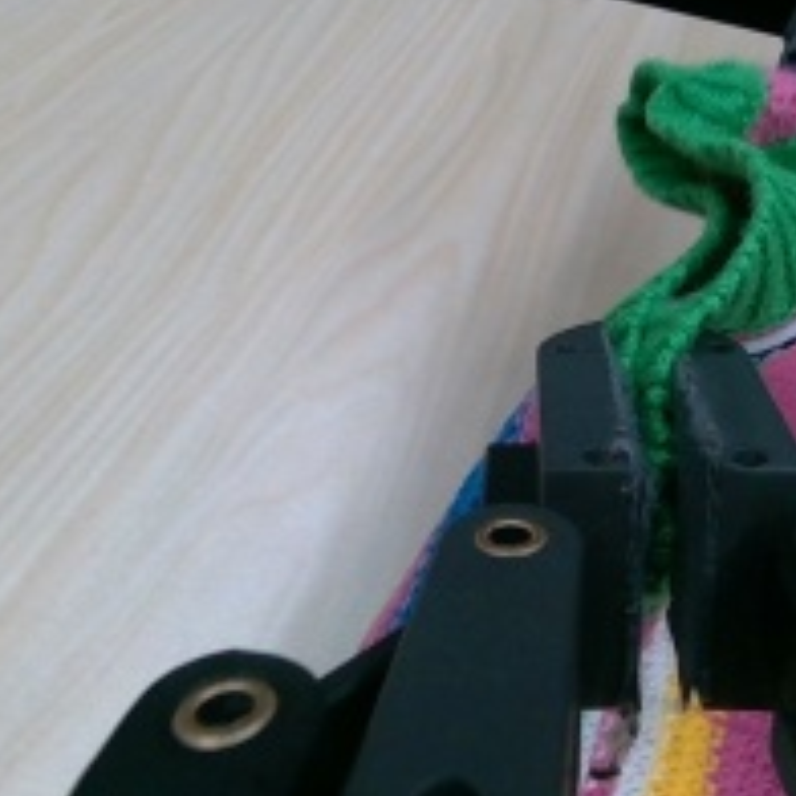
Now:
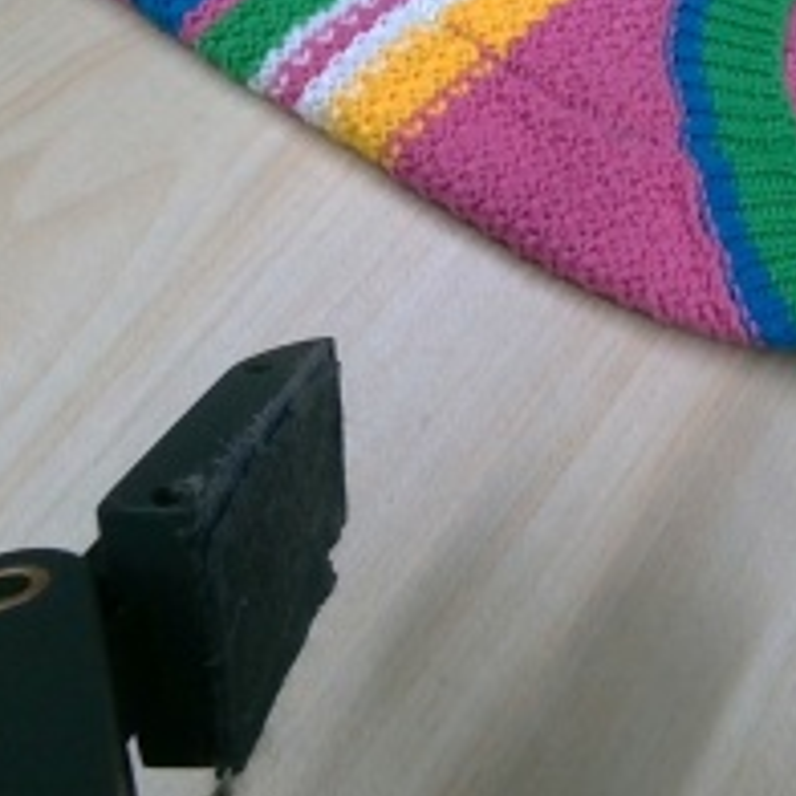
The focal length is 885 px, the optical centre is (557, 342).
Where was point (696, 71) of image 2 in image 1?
hidden
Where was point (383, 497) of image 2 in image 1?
out of view
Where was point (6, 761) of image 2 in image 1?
on the gripper
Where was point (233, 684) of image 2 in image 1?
on the gripper
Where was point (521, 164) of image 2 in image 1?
hidden
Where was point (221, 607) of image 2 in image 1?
on the gripper
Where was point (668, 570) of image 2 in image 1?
out of view
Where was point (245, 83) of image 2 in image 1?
hidden
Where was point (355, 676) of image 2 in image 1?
out of view
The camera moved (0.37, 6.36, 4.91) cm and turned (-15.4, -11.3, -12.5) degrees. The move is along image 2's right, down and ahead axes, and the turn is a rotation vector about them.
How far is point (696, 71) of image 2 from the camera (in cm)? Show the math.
Match in image 1: hidden, so can't triangulate
Depth ≈ 16.8 cm
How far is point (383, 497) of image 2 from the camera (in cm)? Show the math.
Match in image 1: out of view, so can't triangulate
Depth ≈ 13.4 cm
